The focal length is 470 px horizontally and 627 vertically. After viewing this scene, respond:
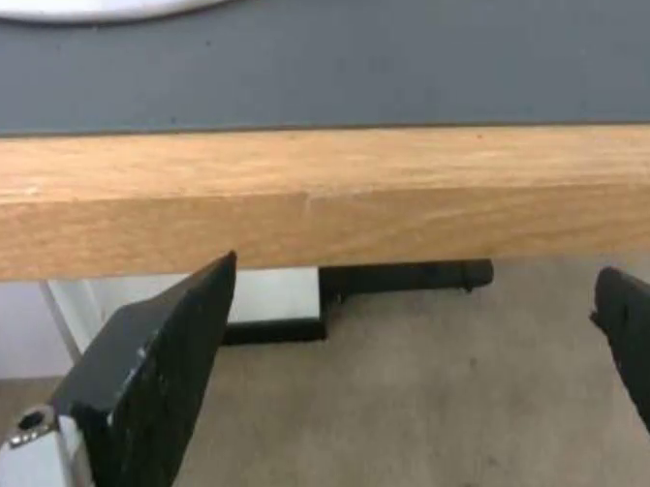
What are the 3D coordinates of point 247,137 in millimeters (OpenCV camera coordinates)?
(-23, -24, 150)

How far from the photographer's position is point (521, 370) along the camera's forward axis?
41.41 inches

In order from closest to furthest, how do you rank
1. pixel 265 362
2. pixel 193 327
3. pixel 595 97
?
pixel 193 327 < pixel 595 97 < pixel 265 362

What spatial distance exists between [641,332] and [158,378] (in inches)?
3.93

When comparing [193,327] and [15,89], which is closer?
[193,327]

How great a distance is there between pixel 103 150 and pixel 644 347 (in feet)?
0.48

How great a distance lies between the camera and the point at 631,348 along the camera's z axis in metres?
0.10

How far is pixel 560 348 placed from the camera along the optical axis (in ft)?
3.56

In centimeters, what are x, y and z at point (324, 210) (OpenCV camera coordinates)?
(0.0, -0.7, 13.7)

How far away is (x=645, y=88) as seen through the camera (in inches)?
6.53

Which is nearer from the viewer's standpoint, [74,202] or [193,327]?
[193,327]

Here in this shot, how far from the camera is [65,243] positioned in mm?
141

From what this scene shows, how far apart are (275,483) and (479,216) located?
0.87 metres

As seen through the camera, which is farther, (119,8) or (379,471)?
(379,471)

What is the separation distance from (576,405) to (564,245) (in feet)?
3.29

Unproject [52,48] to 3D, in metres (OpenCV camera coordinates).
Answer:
(-0.099, -0.053, 0.188)

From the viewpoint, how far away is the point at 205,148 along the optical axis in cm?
14.7

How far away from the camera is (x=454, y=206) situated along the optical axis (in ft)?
0.45

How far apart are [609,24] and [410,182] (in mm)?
136

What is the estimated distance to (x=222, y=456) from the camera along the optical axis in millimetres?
969

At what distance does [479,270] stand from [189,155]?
1160mm

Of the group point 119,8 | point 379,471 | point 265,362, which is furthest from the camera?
point 265,362

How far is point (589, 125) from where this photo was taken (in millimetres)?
151
